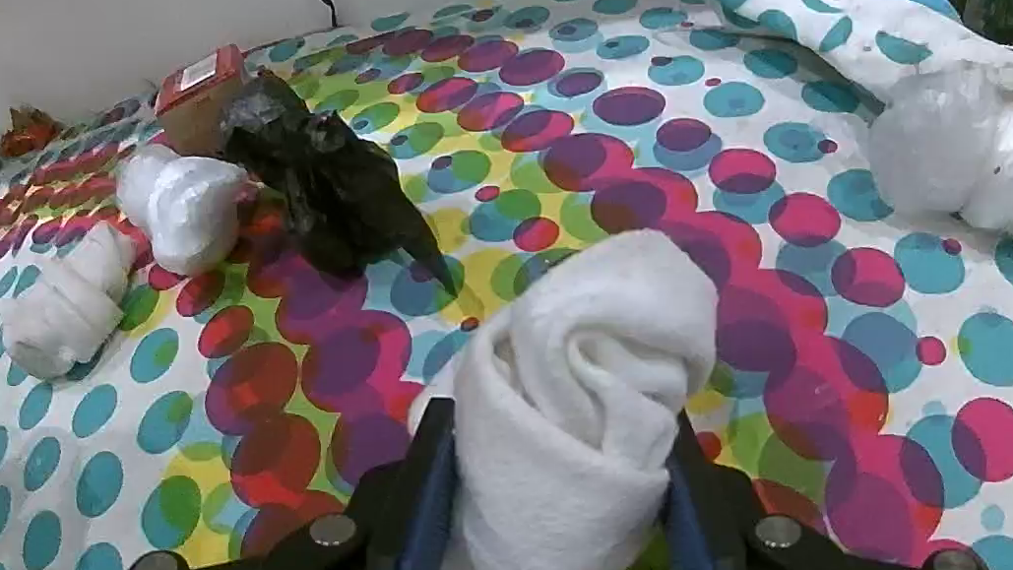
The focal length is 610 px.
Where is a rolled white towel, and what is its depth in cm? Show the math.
Position in the image: (592, 419)
Opposite edges: (455, 406), (667, 483)
Size in the image = sqrt((667 - 455)**2 + (483 - 406)**2) = 226 px
Real size ~ 3.7 cm
Distance from the camera = focal length * real size / size in the image = 610 * 3.7 / 226 = 10.0 cm
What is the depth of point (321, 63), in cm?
31.8
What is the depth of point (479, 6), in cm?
32.8
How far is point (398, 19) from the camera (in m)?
0.336
